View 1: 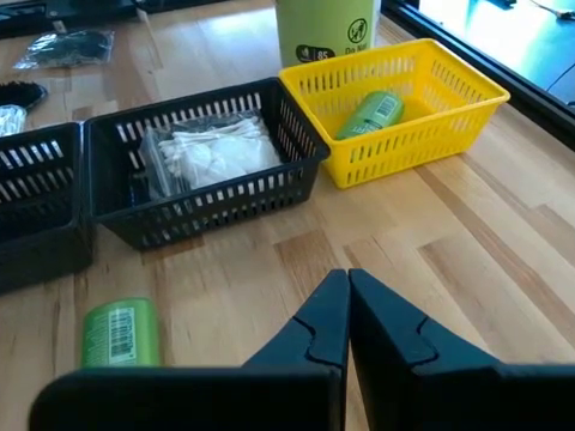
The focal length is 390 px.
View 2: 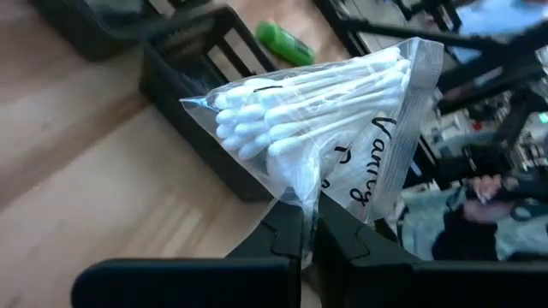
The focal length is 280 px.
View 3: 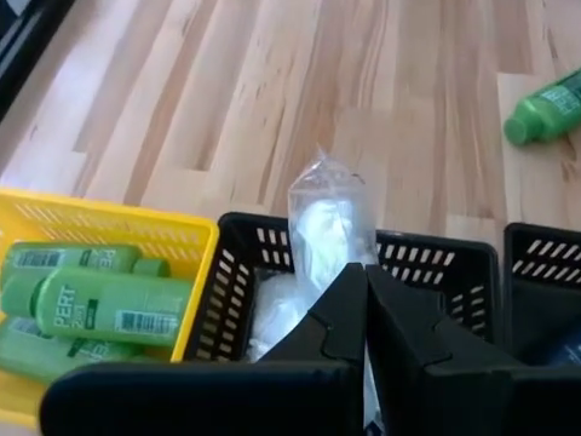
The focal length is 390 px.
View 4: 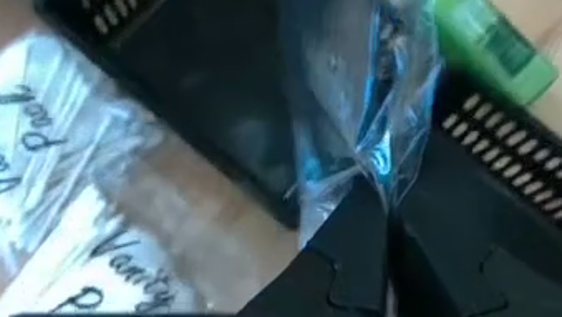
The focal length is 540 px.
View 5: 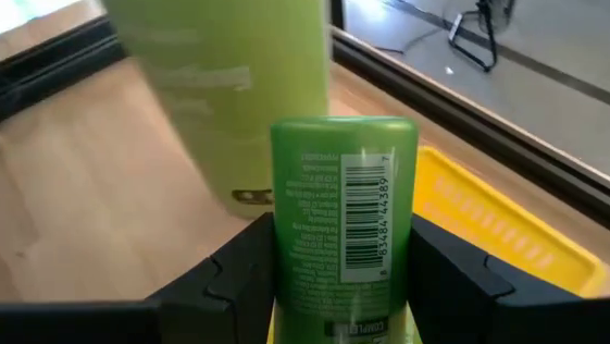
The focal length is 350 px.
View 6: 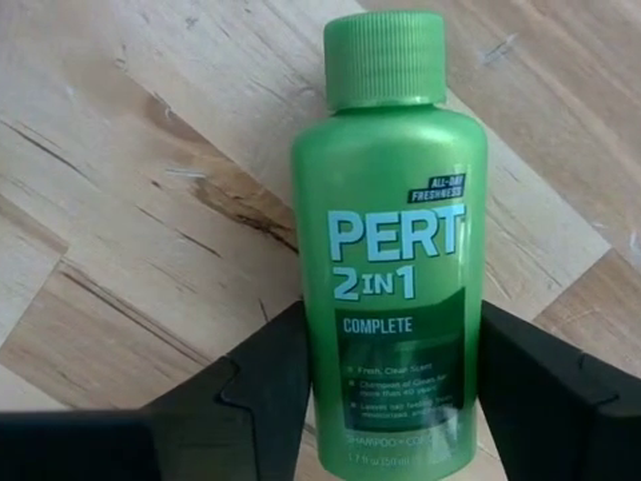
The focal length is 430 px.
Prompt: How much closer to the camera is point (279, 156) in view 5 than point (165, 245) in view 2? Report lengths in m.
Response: 0.107

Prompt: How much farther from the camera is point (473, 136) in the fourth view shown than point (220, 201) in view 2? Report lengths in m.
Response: 0.040

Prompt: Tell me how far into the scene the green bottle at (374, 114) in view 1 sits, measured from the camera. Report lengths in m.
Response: 0.326

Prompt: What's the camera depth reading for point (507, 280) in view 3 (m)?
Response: 0.194

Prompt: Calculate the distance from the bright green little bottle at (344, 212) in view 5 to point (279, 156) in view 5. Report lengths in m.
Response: 0.020

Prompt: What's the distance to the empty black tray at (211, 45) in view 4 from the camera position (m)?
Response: 0.296

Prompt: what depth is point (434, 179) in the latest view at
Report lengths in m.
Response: 0.075

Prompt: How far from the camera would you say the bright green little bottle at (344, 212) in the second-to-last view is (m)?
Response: 0.079

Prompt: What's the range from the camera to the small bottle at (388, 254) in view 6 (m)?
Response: 0.078

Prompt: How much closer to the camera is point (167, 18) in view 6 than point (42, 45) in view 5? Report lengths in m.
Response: 0.313

